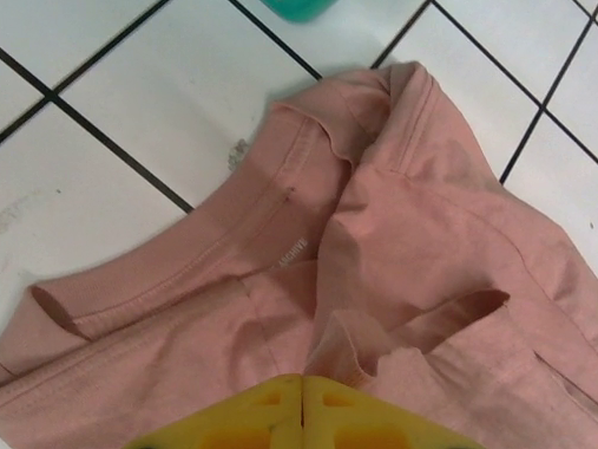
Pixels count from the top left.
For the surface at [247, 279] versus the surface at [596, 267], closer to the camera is the surface at [247, 279].
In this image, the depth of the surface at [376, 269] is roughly 22.7 centimetres.
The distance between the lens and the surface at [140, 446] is 6.5 centimetres.
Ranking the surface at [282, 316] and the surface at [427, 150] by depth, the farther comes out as the surface at [427, 150].
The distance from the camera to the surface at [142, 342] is 18.5 centimetres.
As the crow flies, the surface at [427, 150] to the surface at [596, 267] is 13.9 centimetres.
